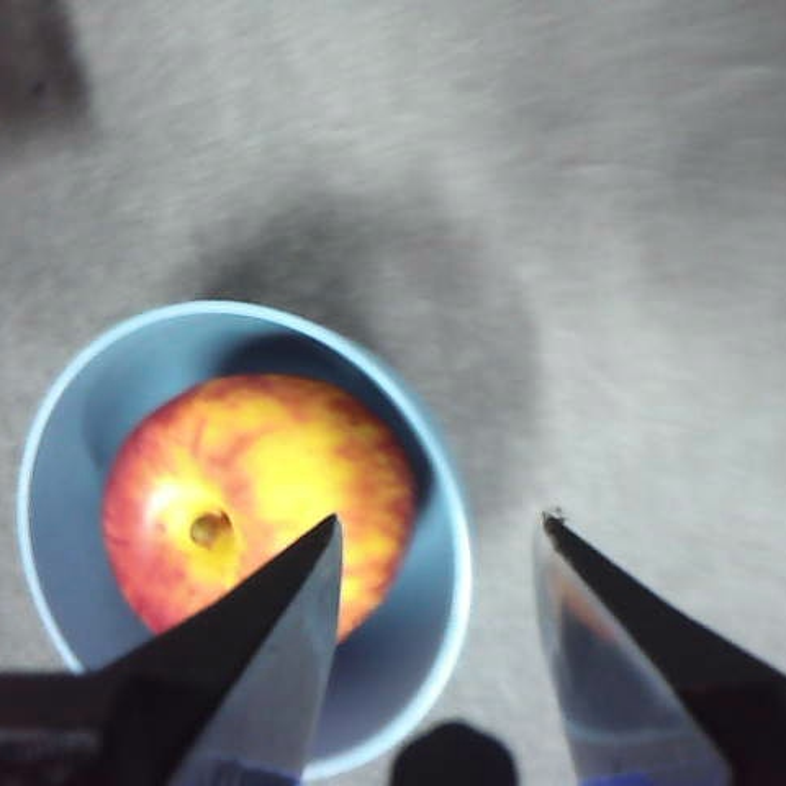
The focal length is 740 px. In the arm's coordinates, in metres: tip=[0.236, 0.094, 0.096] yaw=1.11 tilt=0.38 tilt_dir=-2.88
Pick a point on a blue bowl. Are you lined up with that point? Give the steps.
Blue bowl: pixel (71, 410)
Going straight down, the gripper lands at: (517, 451)
Offset right in the picture ≈ -0.108 m
Offset up in the picture ≈ 0.015 m
Picture right, in the arm's axes = (cos(yaw), sin(yaw)) = (cos(1.11), sin(1.11)) = (0.445, 0.896)
Picture up, in the arm's axes = (-sin(yaw), cos(yaw)) = (-0.896, 0.445)
Move = offset right * picture right + offset up * picture up = -0.108 * (0.445, 0.896) + 0.015 * (-0.896, 0.445) = (-0.061, -0.090) m
Target = tip + move = (0.236, 0.094) + (-0.061, -0.090) = (0.175, 0.004) m
Distance to move = sqrt((-0.061)^2 + (-0.090)^2) = 0.109 m
Lined up (within 0.02 m)? 0.109 >= 0.02, so no
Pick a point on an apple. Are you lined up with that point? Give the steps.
Apple: pixel (249, 492)
Going straight down, the gripper lands at: (517, 451)
Offset right in the picture ≈ -0.054 m
Offset up in the picture ≈ -0.002 m
Picture right, in the arm's axes = (cos(yaw), sin(yaw)) = (cos(1.11), sin(1.11)) = (0.445, 0.896)
Picture up, in the arm's axes = (-sin(yaw), cos(yaw)) = (-0.896, 0.445)
Move = offset right * picture right + offset up * picture up = -0.054 * (0.445, 0.896) + (-0.002) * (-0.896, 0.445) = (-0.022, -0.049) m
Target = tip + move = (0.236, 0.094) + (-0.022, -0.049) = (0.214, 0.045) m
Distance to move = sqrt((-0.022)^2 + (-0.049)^2) = 0.054 m
Lined up (within 0.02 m)? 0.054 >= 0.02, so no
